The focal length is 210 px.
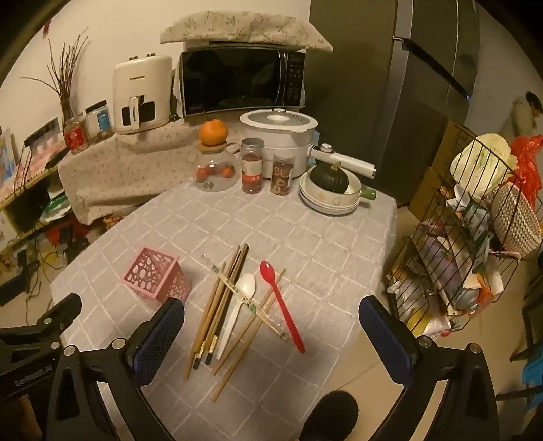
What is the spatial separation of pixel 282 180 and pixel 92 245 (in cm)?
55.5

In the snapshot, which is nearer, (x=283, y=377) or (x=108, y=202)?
(x=283, y=377)

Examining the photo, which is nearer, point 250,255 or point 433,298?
point 250,255

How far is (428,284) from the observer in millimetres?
441

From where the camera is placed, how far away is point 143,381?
57 millimetres

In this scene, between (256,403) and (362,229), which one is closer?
(256,403)

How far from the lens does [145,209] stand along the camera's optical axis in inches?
20.13

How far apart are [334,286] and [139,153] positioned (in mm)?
783

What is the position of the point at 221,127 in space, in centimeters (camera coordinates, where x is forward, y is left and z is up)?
(48.7, 13.6, 29.7)

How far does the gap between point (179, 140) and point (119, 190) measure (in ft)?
1.017

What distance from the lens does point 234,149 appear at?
75.6 cm

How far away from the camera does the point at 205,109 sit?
594 millimetres

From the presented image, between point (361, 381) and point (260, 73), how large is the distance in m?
1.046

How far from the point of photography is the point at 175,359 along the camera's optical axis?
0.273 meters

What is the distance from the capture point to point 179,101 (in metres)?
0.593

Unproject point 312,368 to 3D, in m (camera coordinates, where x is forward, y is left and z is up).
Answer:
(0.282, -0.063, -0.207)

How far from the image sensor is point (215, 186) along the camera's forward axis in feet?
1.877

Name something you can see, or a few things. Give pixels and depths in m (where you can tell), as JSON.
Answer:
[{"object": "grey checked tablecloth", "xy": [322, 258], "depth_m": 0.440}, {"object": "white cooker", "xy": [278, 136], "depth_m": 0.511}, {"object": "dark squash", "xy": [329, 187], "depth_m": 0.487}, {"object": "white spoon", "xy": [244, 288], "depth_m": 0.360}, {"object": "red spoon", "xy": [282, 305], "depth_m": 0.354}, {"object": "wire rack", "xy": [468, 258]}]
